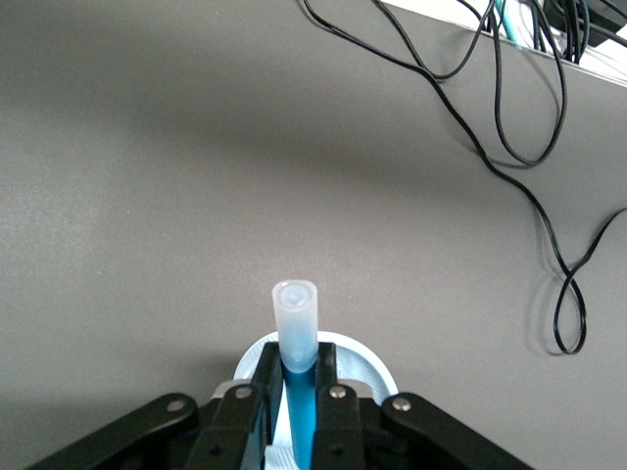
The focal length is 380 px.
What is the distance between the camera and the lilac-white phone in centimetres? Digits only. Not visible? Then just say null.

null

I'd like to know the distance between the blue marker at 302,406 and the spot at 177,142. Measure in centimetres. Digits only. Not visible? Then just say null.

22.3

